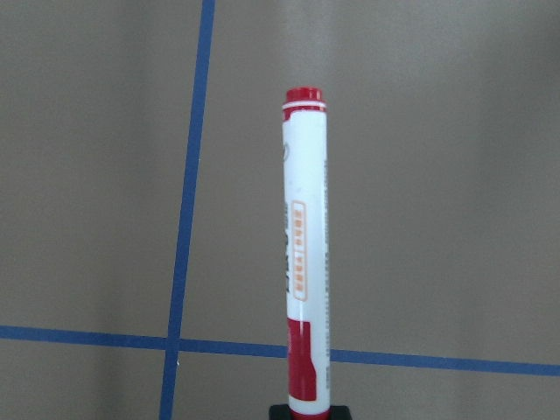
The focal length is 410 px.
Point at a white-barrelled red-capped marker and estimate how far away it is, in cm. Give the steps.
Pixel: (304, 127)
Opposite edges: (286, 253), (327, 253)
Size in the image = 327 − 286 = 41 px
True size ≈ 1.3 cm
Distance = focal length × true size ÷ size in the image = 410 × 1.3 ÷ 41 = 13.0 cm
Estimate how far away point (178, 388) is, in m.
0.327
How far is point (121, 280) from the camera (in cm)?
32.0
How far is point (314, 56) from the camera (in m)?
0.332
